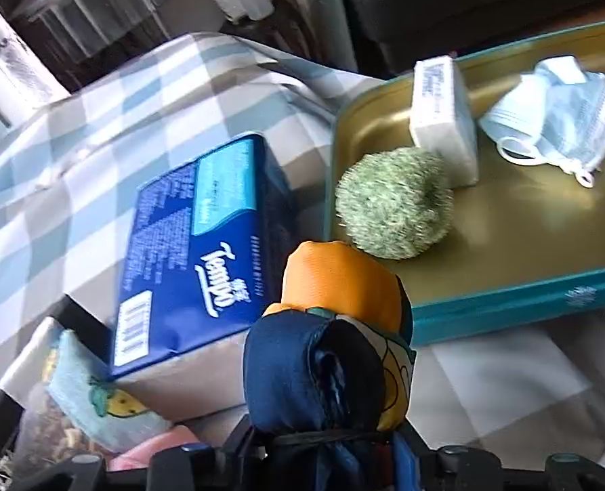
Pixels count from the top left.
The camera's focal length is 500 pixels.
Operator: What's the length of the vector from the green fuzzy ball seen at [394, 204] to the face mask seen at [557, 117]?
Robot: Approximately 0.107m.
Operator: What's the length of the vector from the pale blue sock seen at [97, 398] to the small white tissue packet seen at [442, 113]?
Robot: Approximately 0.232m.
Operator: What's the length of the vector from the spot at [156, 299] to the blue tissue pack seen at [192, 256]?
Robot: Approximately 0.029m.
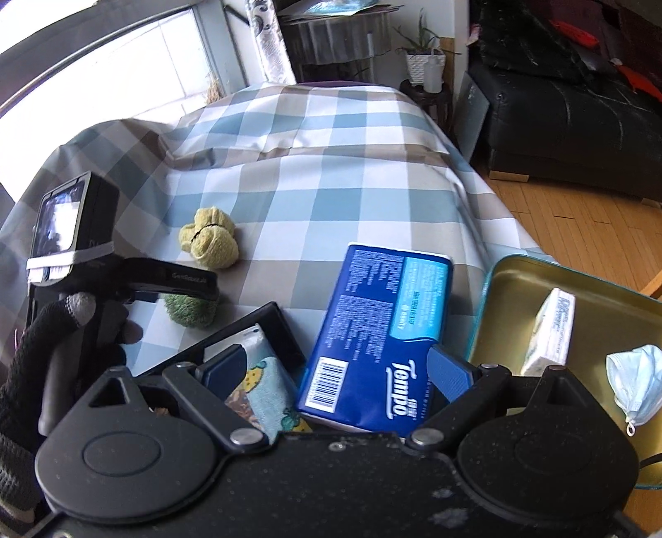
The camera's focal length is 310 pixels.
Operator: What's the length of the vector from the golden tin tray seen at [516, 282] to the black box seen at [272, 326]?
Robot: Approximately 0.255m.
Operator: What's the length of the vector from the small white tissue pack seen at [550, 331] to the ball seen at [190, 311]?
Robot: Approximately 0.341m.
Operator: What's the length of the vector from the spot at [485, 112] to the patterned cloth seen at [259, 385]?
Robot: Approximately 0.944m.
